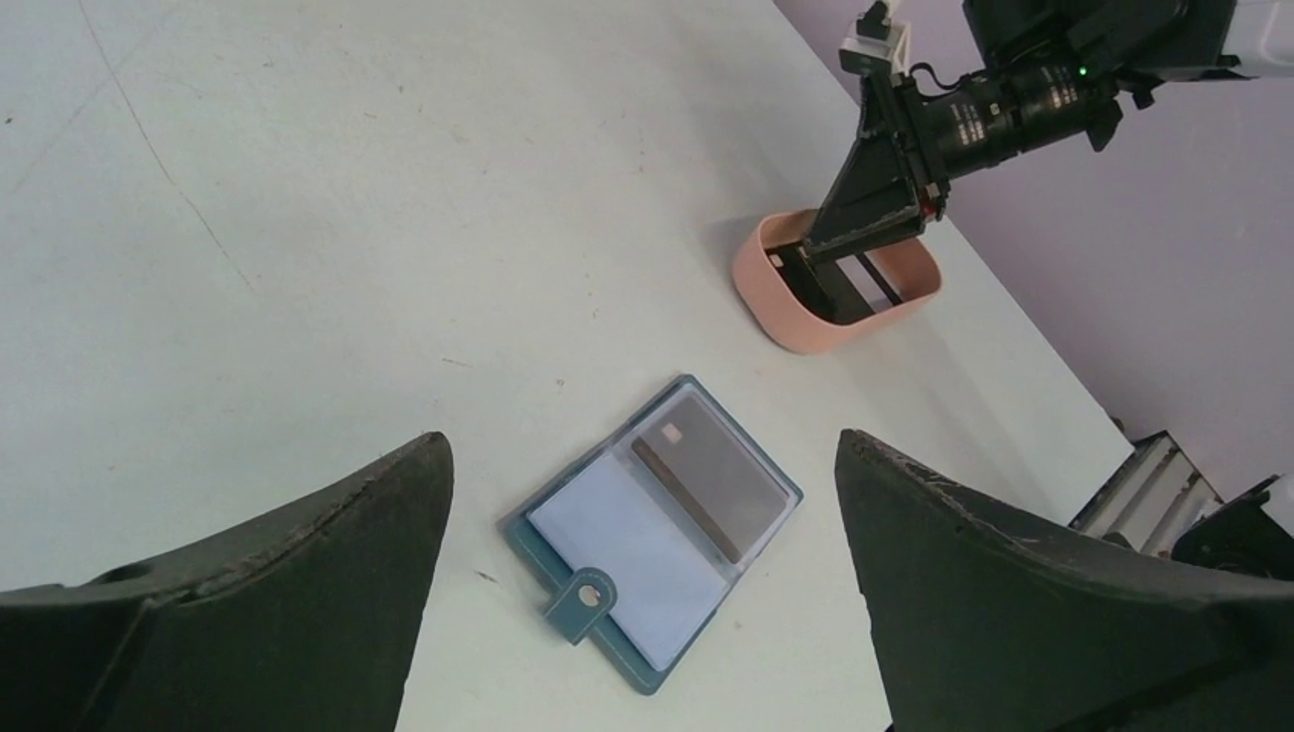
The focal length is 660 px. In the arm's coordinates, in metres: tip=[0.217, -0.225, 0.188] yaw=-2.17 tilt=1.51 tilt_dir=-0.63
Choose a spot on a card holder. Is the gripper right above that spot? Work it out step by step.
Card holder: pixel (640, 534)
Spot straight below the gripper: (463, 631)
Gap right in the image ≈ 0.078 m
Gap up in the image ≈ 0.052 m
Image right, in the arm's axes = (cos(yaw), sin(yaw)) = (cos(-2.17), sin(-2.17)) = (-0.564, -0.826)
Image up, in the arm's axes = (-sin(yaw), cos(yaw)) = (0.826, -0.564)
Move = gap right × image right + gap up × image up = 0.078 × (-0.564, -0.826) + 0.052 × (0.826, -0.564) = (-0.001, -0.094) m
New position = tip + move = (0.217, -0.225) + (-0.001, -0.094) = (0.216, -0.319) m
Length of the move = √((-0.001)² + (-0.094)²) = 0.094 m
Lined up (within 0.02 m)? 0.094 ≥ 0.02, so no
